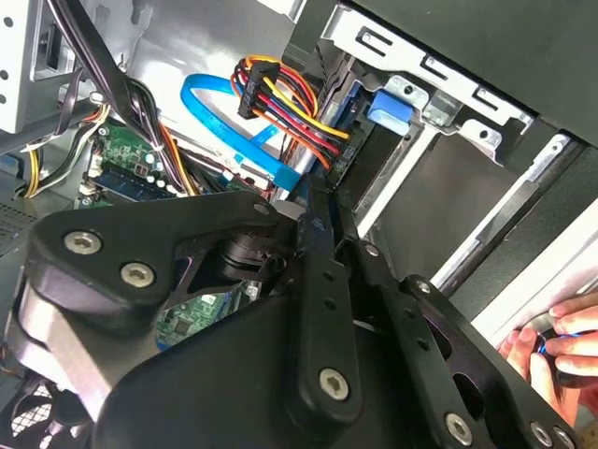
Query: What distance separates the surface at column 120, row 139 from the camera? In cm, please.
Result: 30.8 centimetres.
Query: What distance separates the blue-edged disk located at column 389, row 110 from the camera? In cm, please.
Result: 14.5 centimetres.
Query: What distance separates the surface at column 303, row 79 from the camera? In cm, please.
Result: 19.6 centimetres.
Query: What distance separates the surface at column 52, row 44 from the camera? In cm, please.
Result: 28.2 centimetres.
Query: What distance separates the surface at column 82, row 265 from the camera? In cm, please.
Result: 6.5 centimetres.
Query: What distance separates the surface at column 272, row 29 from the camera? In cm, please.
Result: 27.5 centimetres.
